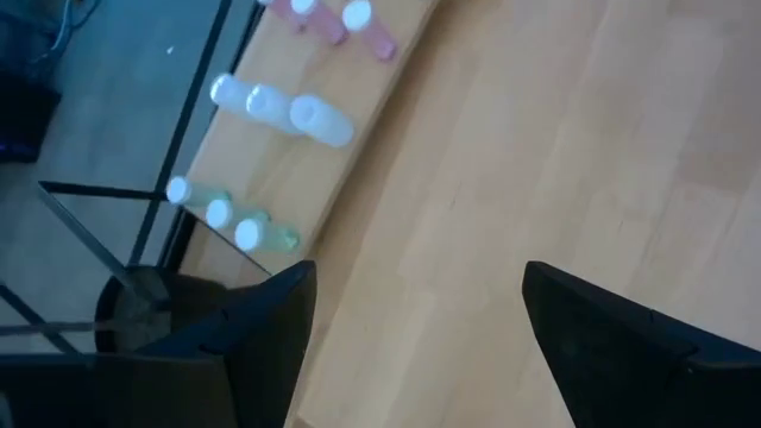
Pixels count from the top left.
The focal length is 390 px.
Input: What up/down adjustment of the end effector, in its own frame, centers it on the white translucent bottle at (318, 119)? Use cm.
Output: It's 2.2 centimetres up.
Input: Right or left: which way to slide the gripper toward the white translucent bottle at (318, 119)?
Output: Left for the white translucent bottle at (318, 119).
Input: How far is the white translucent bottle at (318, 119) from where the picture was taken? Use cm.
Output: 32.6 centimetres from the camera.
